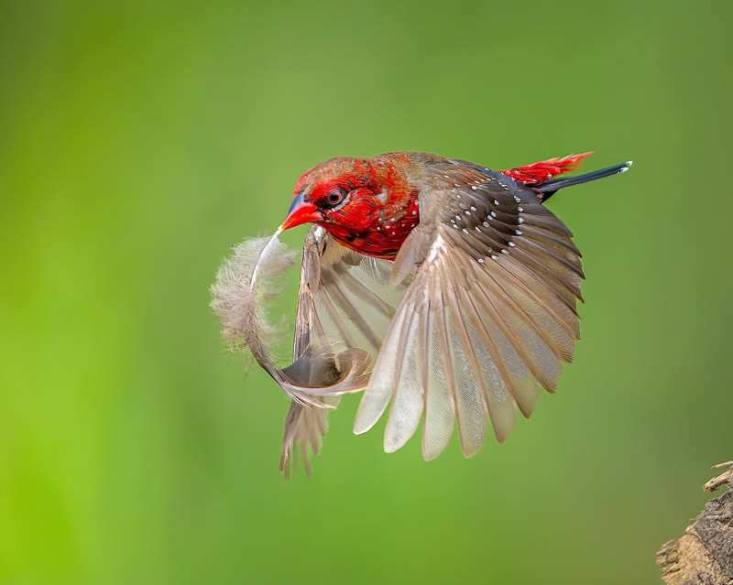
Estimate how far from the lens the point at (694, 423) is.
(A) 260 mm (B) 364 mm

B

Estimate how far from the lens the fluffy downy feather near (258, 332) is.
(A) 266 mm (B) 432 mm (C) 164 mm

A

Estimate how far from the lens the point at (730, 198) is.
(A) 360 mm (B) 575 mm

A

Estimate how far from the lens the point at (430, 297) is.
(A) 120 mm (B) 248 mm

B

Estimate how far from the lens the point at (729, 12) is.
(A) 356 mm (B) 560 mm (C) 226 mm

A

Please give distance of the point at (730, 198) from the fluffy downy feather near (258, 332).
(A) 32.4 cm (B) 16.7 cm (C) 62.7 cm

B

